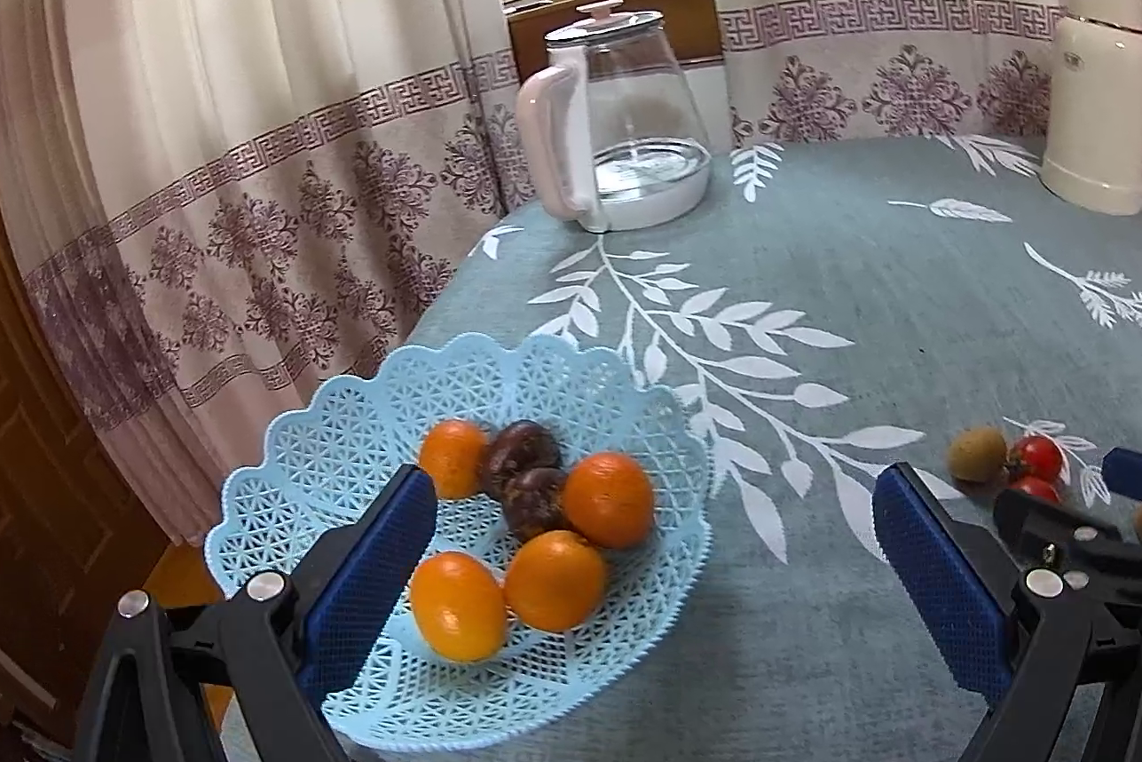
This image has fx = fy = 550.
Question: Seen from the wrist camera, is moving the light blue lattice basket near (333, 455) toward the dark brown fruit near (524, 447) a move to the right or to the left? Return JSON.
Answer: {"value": "right"}

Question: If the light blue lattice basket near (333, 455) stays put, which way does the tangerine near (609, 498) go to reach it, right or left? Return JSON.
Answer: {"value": "left"}

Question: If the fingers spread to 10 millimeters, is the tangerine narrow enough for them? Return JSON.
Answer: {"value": false}

